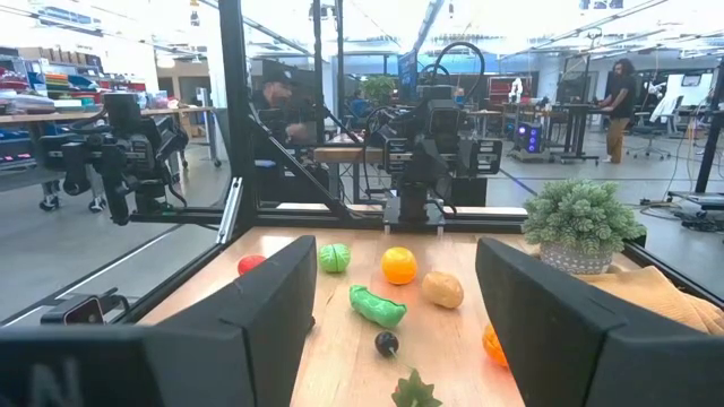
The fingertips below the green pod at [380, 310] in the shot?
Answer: No.
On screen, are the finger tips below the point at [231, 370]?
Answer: No.
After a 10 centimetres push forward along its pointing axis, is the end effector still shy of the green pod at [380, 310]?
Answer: Yes.
